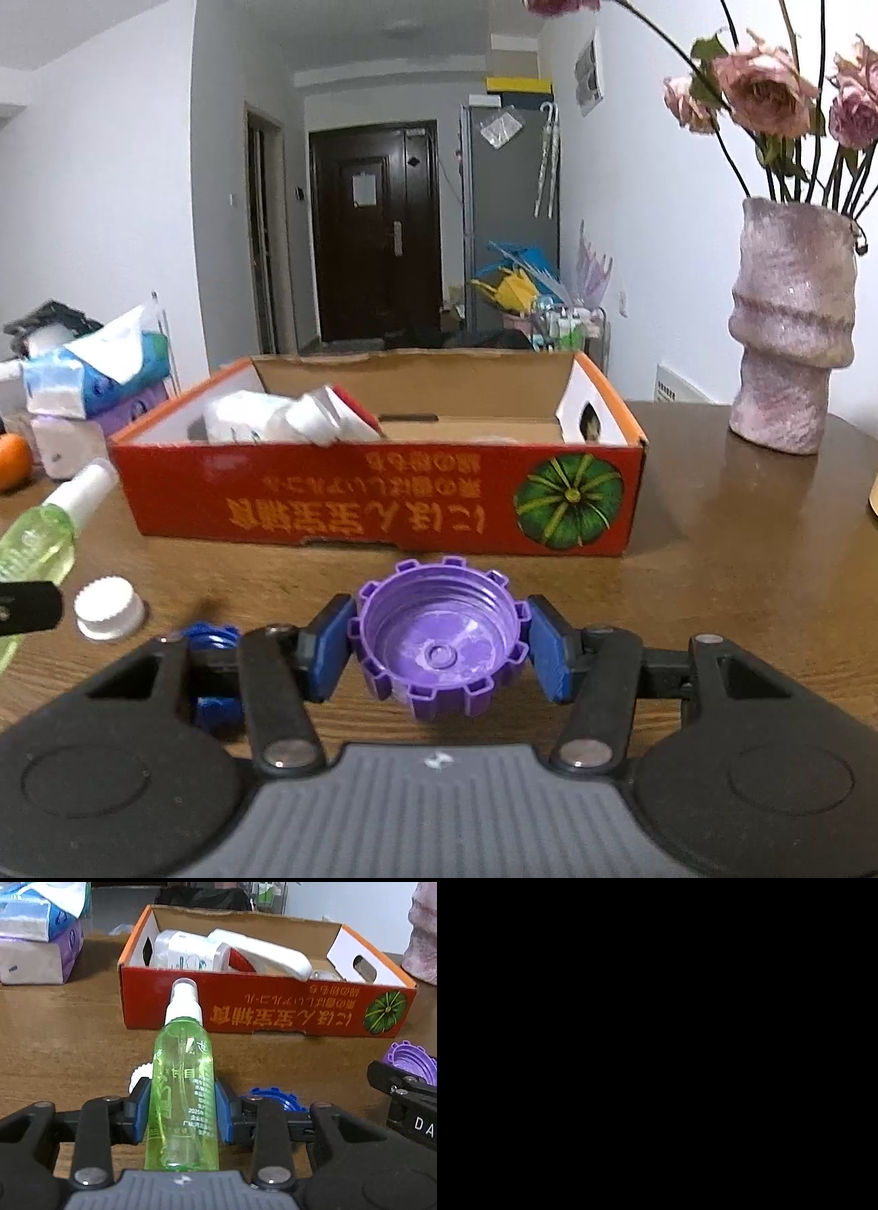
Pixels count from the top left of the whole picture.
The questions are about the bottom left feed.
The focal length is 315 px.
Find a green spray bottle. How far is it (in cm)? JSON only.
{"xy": [183, 1092], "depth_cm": 12.8}
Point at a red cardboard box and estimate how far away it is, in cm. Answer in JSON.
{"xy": [269, 1013], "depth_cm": 30.5}
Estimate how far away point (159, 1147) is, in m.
0.112
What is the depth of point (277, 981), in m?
0.283
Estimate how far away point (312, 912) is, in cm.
155.0
